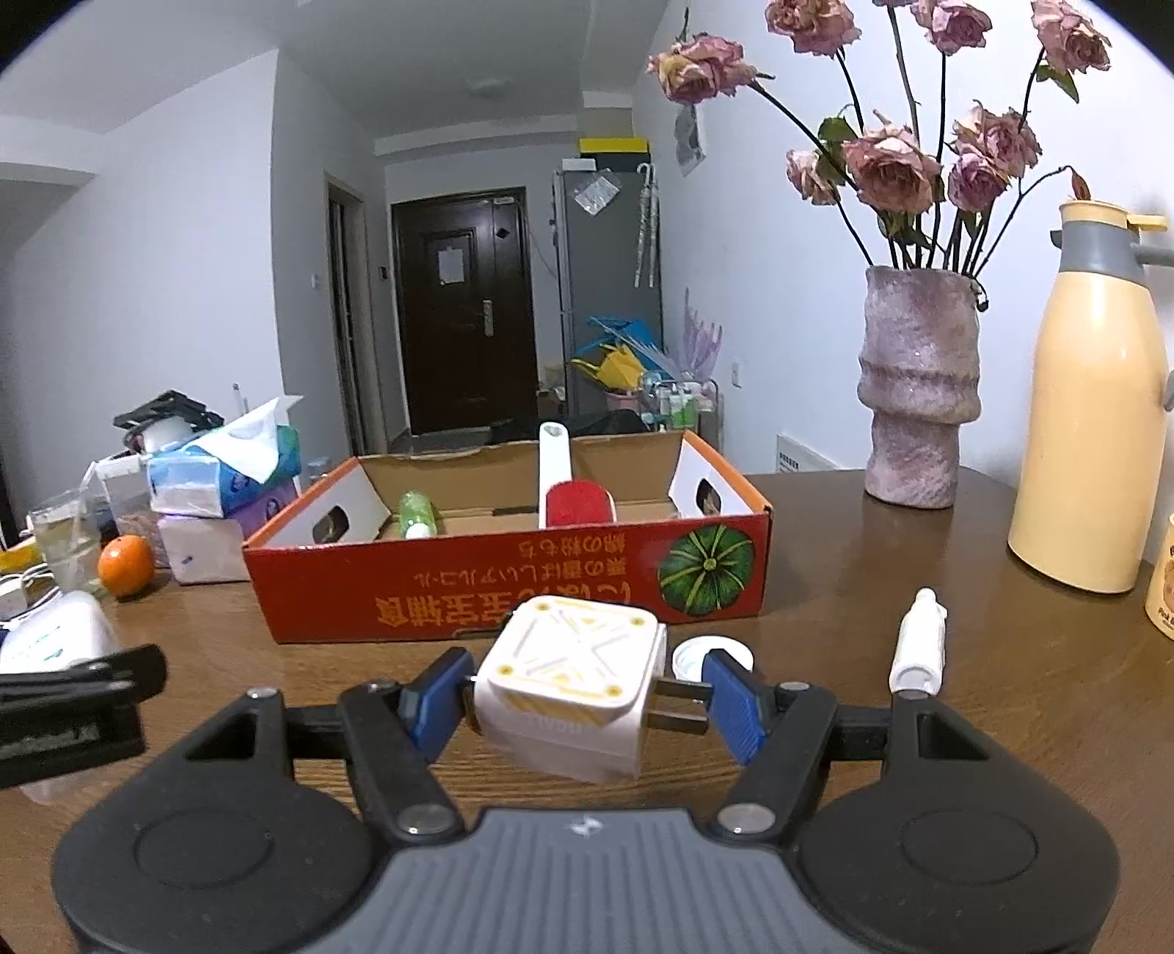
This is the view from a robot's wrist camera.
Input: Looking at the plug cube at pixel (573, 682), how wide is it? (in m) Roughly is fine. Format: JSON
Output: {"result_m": 0.04}
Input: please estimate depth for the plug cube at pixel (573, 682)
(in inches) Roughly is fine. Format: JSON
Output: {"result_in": 5}
